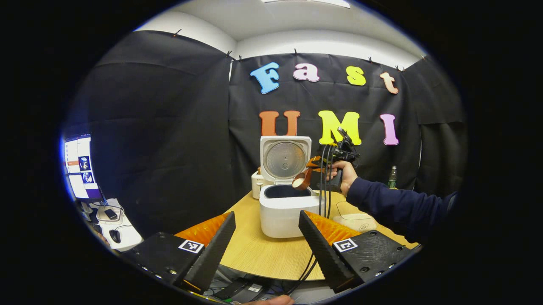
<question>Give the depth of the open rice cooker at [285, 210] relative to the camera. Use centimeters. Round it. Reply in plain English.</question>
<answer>The camera sees the open rice cooker at [285, 210] at a depth of 35 cm.</answer>
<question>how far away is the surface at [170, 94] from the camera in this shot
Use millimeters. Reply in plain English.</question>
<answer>Seen from the camera, the surface at [170, 94] lies at a depth of 573 mm.</answer>
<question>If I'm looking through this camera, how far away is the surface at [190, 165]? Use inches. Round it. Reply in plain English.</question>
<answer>From the viewpoint of this photo, the surface at [190, 165] is 30 in away.</answer>
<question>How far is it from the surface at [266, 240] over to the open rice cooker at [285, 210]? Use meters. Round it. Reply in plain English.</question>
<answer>The distance from the surface at [266, 240] to the open rice cooker at [285, 210] is 0.17 m.</answer>
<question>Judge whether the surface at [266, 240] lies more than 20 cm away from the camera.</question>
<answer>Yes.</answer>
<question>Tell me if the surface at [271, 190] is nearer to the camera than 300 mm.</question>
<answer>No.</answer>
